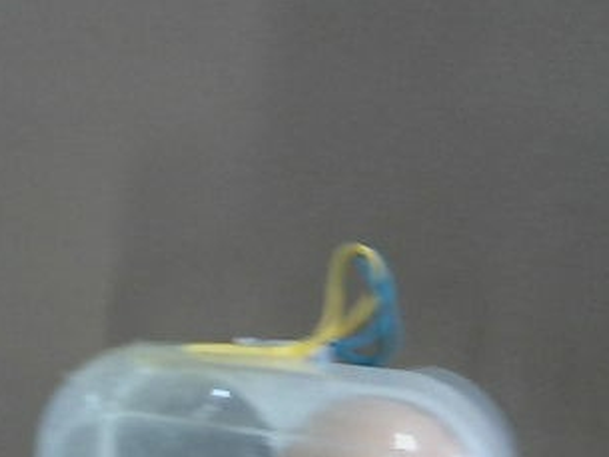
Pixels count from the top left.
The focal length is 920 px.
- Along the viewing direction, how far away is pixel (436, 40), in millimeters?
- 259 mm
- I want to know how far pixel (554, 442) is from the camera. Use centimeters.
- 24.4 cm
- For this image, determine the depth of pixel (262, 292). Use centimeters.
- 27.0 cm
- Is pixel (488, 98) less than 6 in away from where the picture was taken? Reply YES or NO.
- NO
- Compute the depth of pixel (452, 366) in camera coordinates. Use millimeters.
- 253 mm
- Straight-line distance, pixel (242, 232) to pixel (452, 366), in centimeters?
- 7.1 cm
